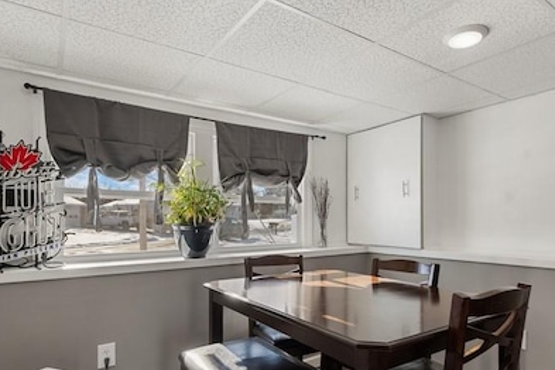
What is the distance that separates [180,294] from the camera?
2.44m

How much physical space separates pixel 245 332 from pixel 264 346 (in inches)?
36.2

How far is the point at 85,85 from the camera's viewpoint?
2.52 m

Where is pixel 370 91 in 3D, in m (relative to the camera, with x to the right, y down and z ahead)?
(0.63, -0.61, 2.57)

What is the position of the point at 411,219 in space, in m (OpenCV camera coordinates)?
(1.12, 0.30, 3.04)

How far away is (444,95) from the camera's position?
103 inches

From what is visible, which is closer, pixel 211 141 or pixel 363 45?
pixel 363 45

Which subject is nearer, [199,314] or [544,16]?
[544,16]

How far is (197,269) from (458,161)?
221 centimetres

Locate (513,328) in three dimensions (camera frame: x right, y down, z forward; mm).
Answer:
(825, 502, 1218)

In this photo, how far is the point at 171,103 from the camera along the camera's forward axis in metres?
2.82

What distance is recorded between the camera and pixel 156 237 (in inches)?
108

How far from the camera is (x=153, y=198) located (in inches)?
109

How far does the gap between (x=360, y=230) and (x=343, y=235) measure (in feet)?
0.69

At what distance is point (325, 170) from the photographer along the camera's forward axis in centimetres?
362

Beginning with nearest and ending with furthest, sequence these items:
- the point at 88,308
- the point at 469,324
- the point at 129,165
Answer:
the point at 469,324 < the point at 88,308 < the point at 129,165

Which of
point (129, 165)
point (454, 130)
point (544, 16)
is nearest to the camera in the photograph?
point (544, 16)

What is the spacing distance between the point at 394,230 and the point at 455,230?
0.48 m

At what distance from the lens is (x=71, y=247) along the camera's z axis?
2455mm

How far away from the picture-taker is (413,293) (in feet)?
5.61

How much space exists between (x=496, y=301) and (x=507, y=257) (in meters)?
1.54

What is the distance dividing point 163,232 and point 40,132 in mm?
959
